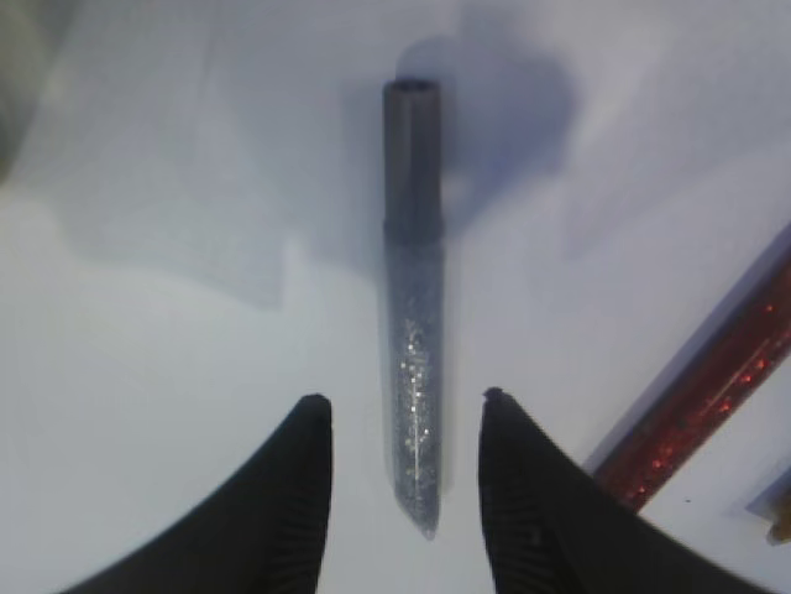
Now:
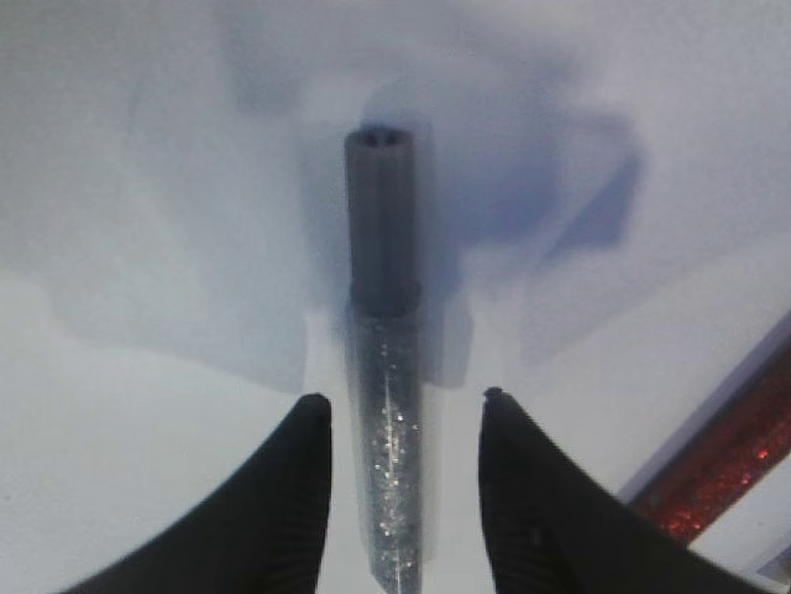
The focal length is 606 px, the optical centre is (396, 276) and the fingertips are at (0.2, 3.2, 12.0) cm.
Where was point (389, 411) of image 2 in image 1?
[415, 334]
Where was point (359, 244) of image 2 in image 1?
[392, 178]
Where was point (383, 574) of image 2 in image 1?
[406, 493]
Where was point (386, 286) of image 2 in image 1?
[414, 215]
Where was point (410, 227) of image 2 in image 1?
[437, 162]
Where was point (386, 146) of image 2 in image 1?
[418, 92]
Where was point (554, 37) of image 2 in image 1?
out of view
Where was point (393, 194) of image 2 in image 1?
[424, 132]
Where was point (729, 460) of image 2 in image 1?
[716, 387]
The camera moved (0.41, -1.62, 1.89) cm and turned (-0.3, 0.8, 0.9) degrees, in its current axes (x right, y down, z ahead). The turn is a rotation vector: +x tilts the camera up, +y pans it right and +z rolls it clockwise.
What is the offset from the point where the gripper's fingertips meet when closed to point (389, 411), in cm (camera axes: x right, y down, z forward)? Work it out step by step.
In image 1: (415, 334)
Lens distortion: small
Without the rotation = (415, 334) rotated by (0.3, -0.8, -0.9) degrees = (407, 331)
Parallax in y = 331 - 411 = -80 px
Pixels from centre = 331 - 276 = 55 px
Depth = (focal length * move down - pixels from centre * move ahead) / parallax = (606 * (-1.62) - 55 * 1.89) / (-80) = (-981.72 - 103.95) / (-80) = -1085.67 / (-80) = 13.6 cm
Right of the camera = (x - centre x) * depth / focal length = (389 - 396) * 13.6 / 606 = -0.2 cm
Down from the camera = (y - centre y) * depth / focal length = (411 - 276) * 13.6 / 606 = 3.0 cm
Offset = (right, down, depth) - fingertips = (-0.2, 3.0, 13.6) - (0.2, 3.2, 12.0) = (-0.4, -0.2, 1.6) cm
Would the fingertips close on that exact spot? no
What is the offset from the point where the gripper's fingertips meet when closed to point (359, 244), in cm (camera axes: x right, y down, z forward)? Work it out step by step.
In image 1: (392, 178)
Lens distortion: small
Without the rotation = (392, 178) rotated by (0.3, -0.8, -0.9) degrees = (382, 175)
Parallax in y = 175 - 244 = -69 px
Pixels from centre = 175 - 276 = -101 px
Depth = (focal length * move down - pixels from centre * move ahead) / parallax = (606 * (-1.62) - (-101) * 1.89) / (-69) = (-981.72 - (-190.89)) / (-69) = -790.83 / (-69) = 11.5 cm
Right of the camera = (x - centre x) * depth / focal length = (359 - 396) * 11.5 / 606 = -0.7 cm
Down from the camera = (y - centre y) * depth / focal length = (244 - 276) * 11.5 / 606 = -0.6 cm
Offset = (right, down, depth) - fingertips = (-0.7, -0.6, 11.5) - (0.2, 3.2, 12.0) = (-0.9, -3.8, -0.5) cm
Would the fingertips close on that exact spot? no
